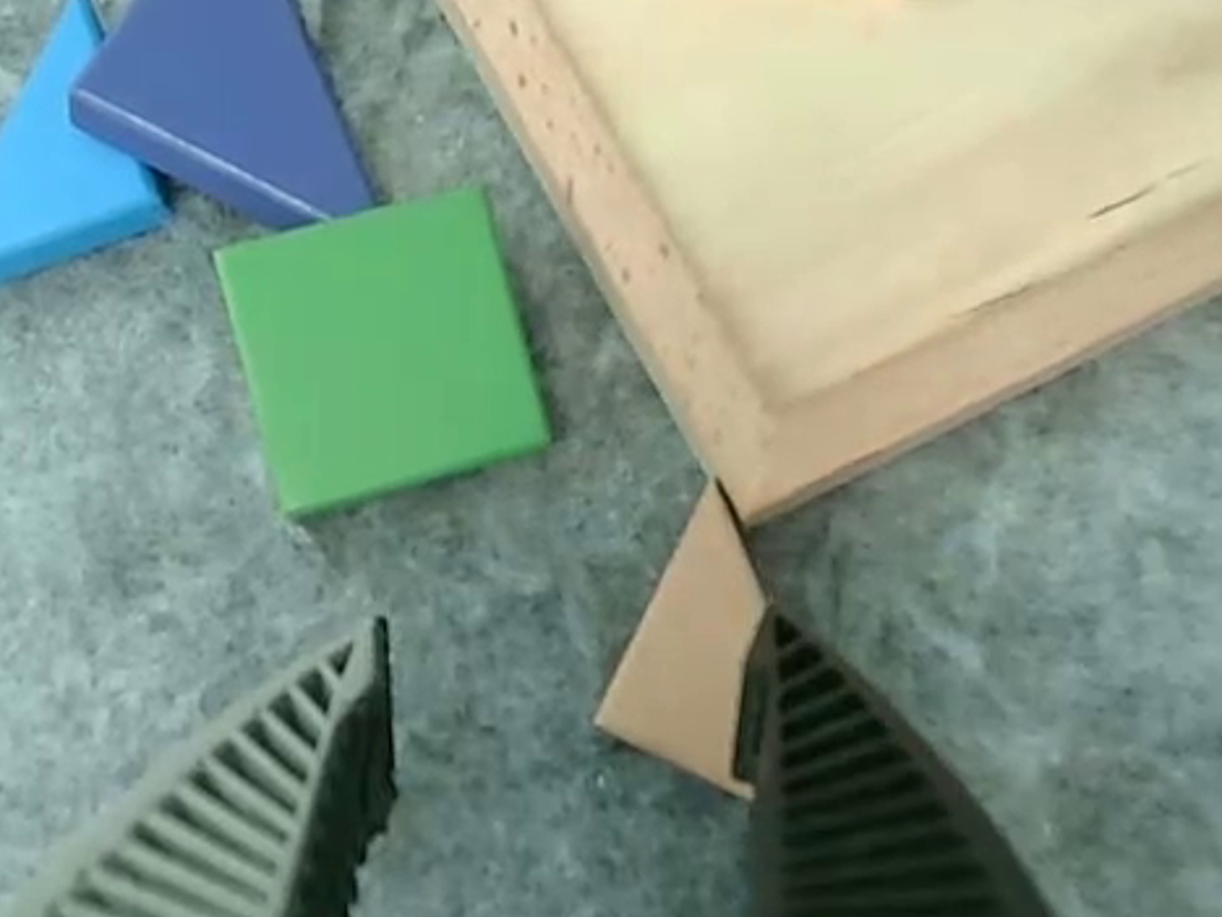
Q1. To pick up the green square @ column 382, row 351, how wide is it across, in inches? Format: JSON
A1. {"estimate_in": 1.2}

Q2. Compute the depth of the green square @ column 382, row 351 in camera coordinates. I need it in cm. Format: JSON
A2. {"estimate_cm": 13.1}

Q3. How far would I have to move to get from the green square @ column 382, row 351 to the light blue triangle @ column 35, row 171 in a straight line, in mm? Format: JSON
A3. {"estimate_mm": 53}

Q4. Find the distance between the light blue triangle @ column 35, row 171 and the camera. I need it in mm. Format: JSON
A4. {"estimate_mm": 148}

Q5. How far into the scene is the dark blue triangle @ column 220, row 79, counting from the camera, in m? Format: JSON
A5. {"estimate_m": 0.145}

